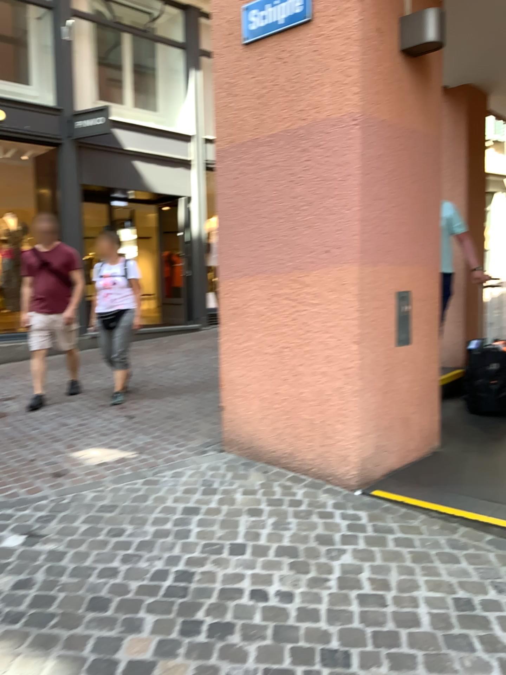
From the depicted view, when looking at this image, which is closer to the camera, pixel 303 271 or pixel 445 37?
pixel 303 271

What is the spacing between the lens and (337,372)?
294 cm

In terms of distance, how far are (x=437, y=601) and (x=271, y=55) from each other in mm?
2699

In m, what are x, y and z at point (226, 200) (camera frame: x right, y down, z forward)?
(-0.16, -0.78, 3.28)

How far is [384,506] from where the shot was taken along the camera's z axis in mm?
2742

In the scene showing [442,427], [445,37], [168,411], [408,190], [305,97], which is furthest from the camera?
[168,411]

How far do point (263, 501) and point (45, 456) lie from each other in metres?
1.59

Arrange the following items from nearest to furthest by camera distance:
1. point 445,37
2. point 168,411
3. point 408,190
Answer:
point 408,190, point 445,37, point 168,411

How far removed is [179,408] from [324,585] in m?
2.61

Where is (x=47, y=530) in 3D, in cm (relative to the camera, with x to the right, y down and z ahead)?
(-95, 89, 259)

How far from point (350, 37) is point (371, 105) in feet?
1.10

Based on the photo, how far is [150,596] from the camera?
6.90 feet

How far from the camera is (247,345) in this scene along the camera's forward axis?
331 cm

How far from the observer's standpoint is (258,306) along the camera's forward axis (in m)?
3.23

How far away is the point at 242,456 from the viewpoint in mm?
3406

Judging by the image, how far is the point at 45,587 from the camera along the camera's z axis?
7.08ft

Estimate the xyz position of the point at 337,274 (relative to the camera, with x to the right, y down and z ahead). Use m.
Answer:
(0.42, -0.31, 2.89)

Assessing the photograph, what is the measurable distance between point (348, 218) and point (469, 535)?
1574mm

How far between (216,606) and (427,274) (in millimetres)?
2193

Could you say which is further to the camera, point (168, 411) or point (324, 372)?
point (168, 411)

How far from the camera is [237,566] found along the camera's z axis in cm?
227

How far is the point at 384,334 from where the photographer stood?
3.08 metres

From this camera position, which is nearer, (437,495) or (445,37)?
(437,495)
